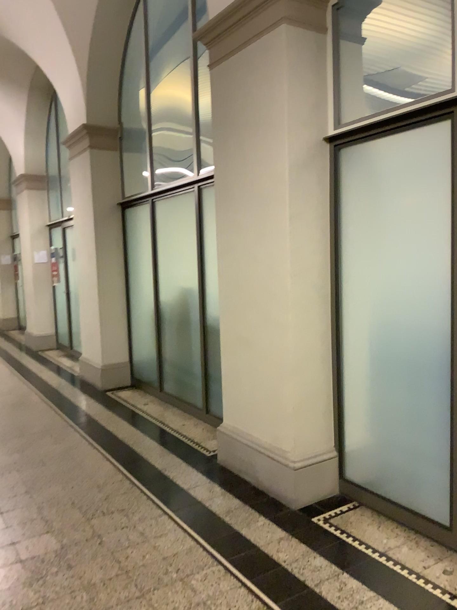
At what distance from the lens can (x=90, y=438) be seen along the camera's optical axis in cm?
429

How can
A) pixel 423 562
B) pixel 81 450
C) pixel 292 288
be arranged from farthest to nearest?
pixel 81 450 > pixel 292 288 > pixel 423 562

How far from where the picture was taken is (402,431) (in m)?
2.75

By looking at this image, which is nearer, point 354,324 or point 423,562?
point 423,562

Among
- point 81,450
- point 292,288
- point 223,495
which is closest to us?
point 292,288

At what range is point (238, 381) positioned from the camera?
3473 millimetres

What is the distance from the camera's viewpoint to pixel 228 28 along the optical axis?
131 inches

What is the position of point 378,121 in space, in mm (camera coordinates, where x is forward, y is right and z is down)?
(2709, 807, -944)

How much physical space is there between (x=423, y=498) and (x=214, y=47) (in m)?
3.13

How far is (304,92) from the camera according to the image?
297cm

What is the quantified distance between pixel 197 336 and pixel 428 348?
2425 millimetres

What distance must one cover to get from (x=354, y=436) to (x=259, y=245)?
130 cm

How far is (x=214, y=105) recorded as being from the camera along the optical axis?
3.42 metres

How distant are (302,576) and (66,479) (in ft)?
6.07

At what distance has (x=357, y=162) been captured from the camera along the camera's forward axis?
2938mm

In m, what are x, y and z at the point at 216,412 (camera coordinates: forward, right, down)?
(4.55, -0.10, 1.02)

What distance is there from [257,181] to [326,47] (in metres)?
0.85

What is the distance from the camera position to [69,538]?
8.93 feet

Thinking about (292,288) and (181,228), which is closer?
(292,288)

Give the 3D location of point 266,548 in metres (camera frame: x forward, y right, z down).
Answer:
(2.60, 0.20, 1.28)

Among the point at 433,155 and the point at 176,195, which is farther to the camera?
the point at 176,195

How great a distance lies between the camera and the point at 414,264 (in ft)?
8.63

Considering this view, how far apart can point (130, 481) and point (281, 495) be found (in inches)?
41.1
